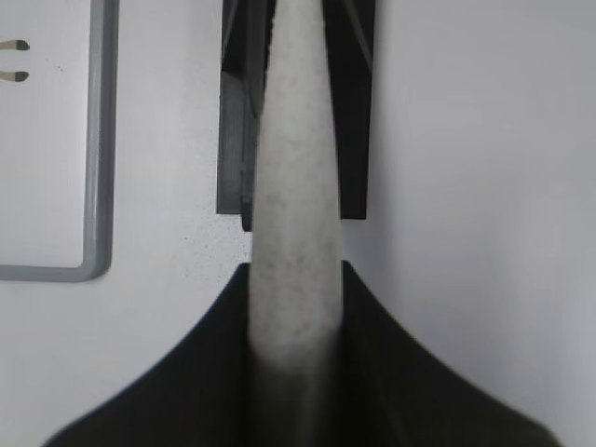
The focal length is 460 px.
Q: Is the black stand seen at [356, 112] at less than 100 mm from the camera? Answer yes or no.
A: no
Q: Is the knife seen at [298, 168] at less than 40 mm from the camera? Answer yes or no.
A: no
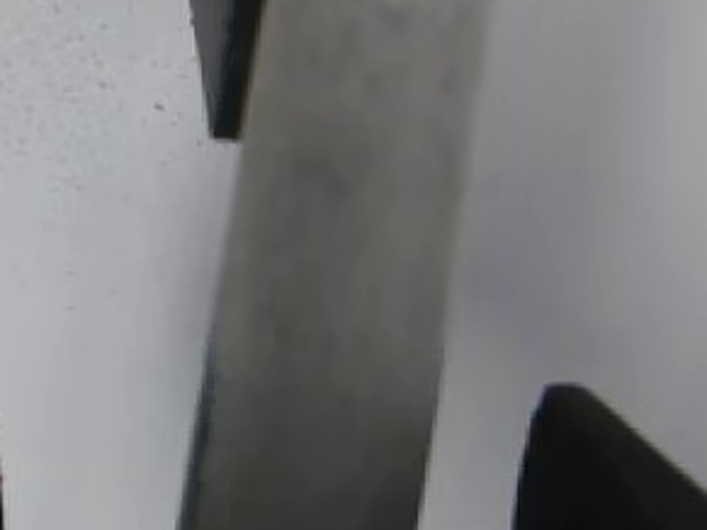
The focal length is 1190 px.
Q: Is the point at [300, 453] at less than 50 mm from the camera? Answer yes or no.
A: no
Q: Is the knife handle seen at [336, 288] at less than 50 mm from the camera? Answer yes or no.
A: no
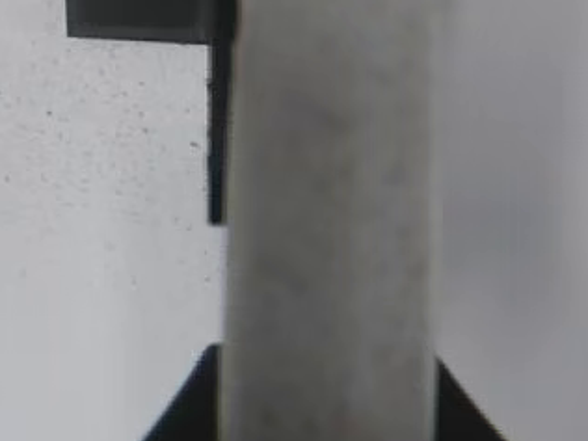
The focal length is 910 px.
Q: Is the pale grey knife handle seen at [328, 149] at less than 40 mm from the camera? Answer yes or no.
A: no
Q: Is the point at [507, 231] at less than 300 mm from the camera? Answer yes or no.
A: yes
